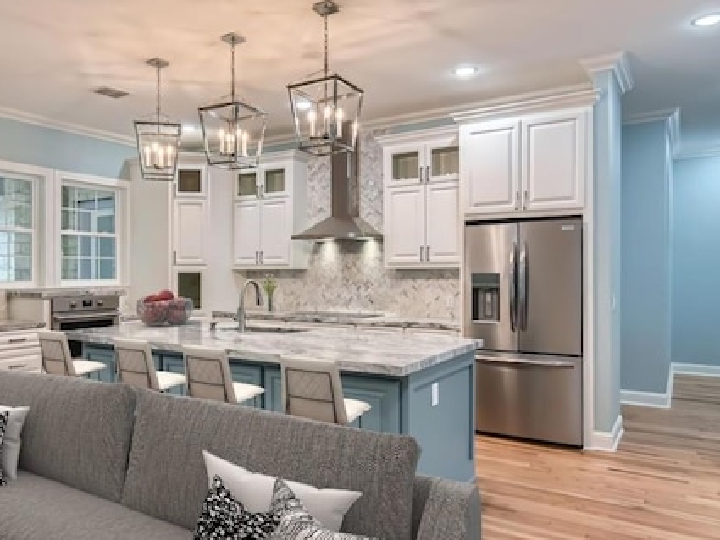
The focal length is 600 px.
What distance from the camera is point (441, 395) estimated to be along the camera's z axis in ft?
11.4

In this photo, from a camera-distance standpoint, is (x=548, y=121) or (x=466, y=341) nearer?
(x=466, y=341)

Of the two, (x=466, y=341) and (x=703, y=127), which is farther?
(x=703, y=127)

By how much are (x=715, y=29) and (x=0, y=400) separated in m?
4.86

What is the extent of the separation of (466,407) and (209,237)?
3.91 m

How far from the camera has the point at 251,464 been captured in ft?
6.63

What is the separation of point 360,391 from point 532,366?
7.41 ft

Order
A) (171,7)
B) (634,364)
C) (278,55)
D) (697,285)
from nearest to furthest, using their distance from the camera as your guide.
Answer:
(171,7)
(278,55)
(634,364)
(697,285)

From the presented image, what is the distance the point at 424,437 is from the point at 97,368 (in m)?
2.20

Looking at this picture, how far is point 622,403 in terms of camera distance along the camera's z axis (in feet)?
21.6

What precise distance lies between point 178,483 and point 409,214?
4.01 metres

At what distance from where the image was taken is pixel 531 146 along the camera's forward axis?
5.04 m

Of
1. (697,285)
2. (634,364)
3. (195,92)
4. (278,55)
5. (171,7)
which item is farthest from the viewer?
(697,285)

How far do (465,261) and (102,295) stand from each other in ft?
11.8

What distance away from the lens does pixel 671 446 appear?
201 inches

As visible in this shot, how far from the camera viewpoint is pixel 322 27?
3854 millimetres

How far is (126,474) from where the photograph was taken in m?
2.35

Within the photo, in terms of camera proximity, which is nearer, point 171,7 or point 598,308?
point 171,7

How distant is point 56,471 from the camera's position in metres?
2.53

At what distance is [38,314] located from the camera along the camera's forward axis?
530cm

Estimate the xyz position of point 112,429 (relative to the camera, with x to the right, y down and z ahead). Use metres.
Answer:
(-1.05, 0.67, 2.42)

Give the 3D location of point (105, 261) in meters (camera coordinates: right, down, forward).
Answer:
(-2.94, -0.10, 6.64)

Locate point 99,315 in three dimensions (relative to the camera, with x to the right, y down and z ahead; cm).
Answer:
(-266, 47, 585)
